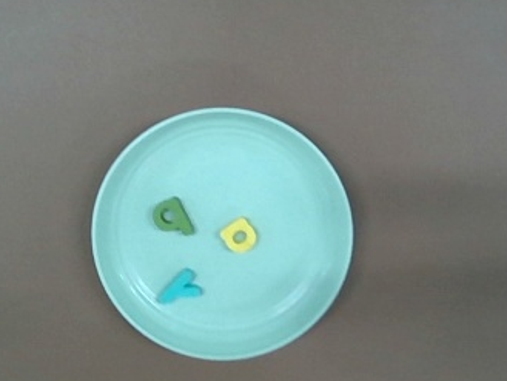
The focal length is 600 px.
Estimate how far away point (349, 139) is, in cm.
46.9
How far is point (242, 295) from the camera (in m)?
0.487
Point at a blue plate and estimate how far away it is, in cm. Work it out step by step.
Location: (213, 301)
Endpoints: (93, 233), (352, 233)
Size in pixels = 352 − 93 = 259 px
Physical size ≈ 19.8 cm
Depth = focal length × physical size ÷ size in pixels = 600 × 19.8 ÷ 259 = 45.9 cm
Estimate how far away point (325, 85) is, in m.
0.460
